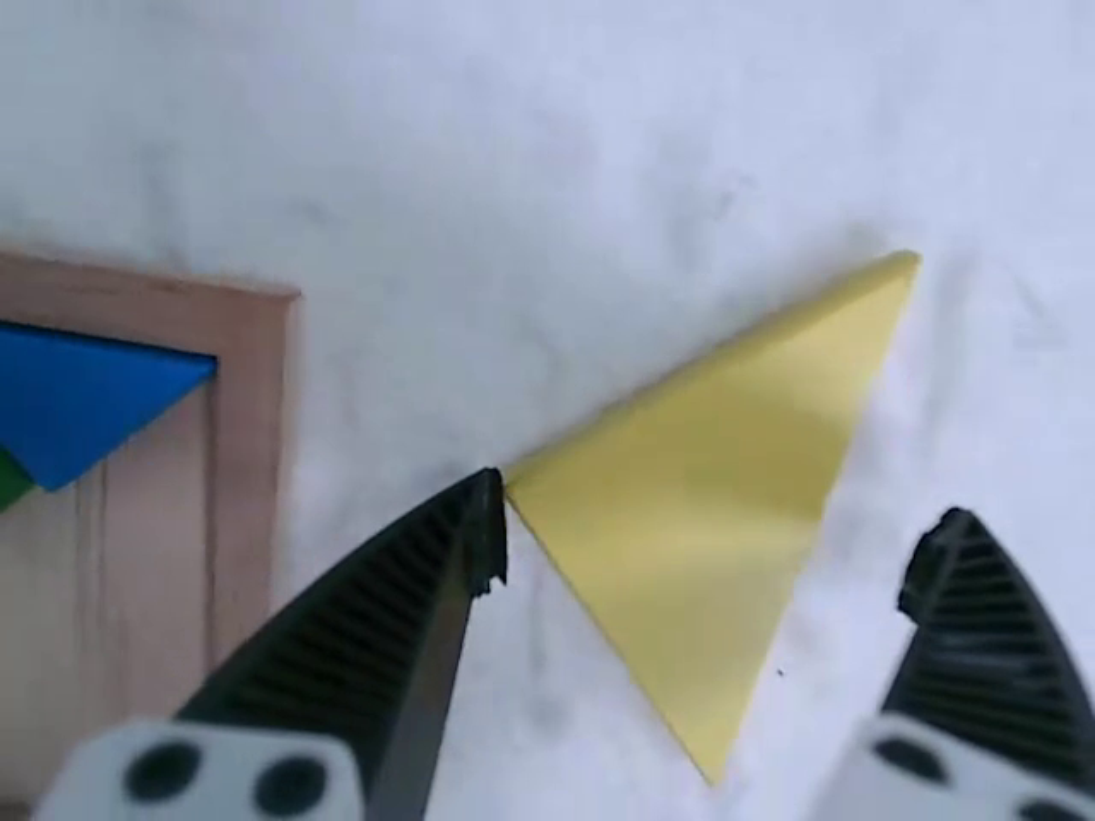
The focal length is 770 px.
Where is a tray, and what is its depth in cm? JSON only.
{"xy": [248, 445], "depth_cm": 12.2}
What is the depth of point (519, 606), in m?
0.135
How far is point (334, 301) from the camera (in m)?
0.122
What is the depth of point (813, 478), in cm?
12.6
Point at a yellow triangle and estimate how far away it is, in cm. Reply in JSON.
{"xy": [719, 496], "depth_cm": 12.7}
